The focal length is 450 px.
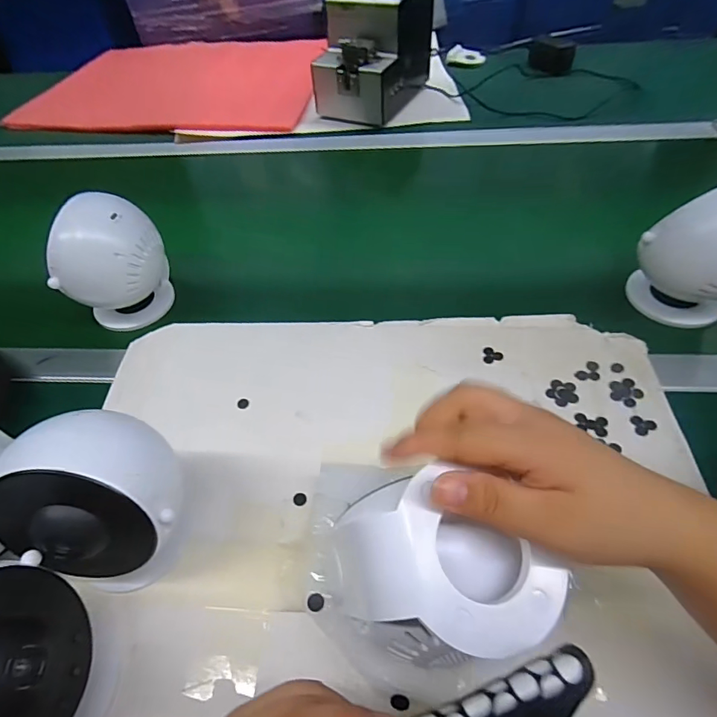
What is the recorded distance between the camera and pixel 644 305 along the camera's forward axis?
46.2 cm

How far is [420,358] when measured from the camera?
0.422m

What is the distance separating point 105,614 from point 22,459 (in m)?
0.124

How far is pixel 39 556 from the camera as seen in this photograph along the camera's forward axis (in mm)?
247

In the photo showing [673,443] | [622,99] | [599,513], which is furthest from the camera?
[622,99]

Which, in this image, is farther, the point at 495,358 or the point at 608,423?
the point at 495,358

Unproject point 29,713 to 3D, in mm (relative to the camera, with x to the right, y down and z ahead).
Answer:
(-168, 181, 212)

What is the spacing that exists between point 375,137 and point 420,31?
16.5 centimetres

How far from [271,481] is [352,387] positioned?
0.112m

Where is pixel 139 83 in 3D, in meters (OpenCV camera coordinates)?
(-0.479, -0.596, 0.992)

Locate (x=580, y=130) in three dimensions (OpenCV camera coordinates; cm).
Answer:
(33.7, -34.5, 71.2)

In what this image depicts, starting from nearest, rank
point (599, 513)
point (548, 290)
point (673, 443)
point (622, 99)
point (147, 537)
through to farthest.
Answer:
point (599, 513) → point (147, 537) → point (673, 443) → point (622, 99) → point (548, 290)

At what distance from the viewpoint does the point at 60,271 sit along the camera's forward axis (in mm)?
400

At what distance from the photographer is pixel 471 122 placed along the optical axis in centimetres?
73.8

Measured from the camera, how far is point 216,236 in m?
1.466

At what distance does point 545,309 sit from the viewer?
1.262 meters

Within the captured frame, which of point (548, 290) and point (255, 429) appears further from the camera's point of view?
point (548, 290)

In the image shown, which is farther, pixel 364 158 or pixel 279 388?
pixel 364 158

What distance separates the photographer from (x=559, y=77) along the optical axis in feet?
2.779

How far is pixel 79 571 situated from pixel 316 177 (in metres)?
1.255

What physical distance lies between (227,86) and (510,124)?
0.677m

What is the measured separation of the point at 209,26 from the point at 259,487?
1061 millimetres

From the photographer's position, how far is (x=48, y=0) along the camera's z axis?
5.498 ft
